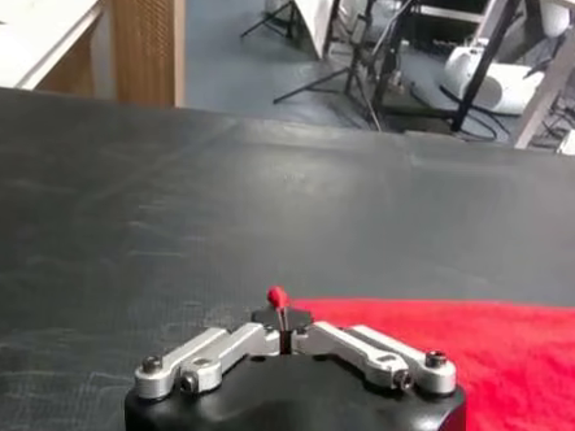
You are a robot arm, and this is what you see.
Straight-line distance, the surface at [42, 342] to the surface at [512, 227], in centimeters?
31.2cm
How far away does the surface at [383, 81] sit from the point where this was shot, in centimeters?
206.4cm
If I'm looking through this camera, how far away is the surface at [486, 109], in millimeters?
2582mm
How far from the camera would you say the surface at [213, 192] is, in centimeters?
28.8cm
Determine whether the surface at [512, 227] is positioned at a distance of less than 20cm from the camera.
no
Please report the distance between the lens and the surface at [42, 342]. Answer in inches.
7.2in
